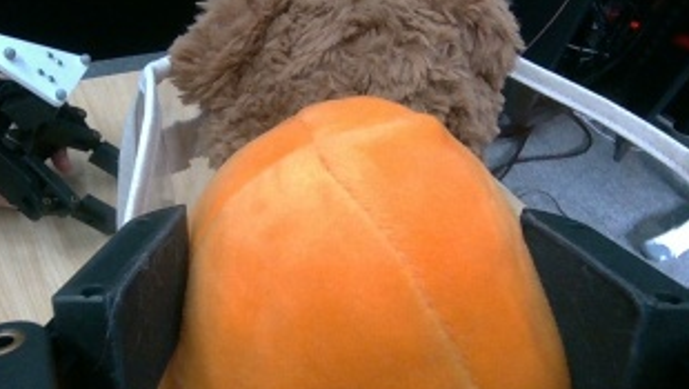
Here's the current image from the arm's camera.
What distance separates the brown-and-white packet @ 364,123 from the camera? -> I don't see the brown-and-white packet anywhere in the frame.
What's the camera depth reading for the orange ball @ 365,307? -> Its depth is about 74mm.
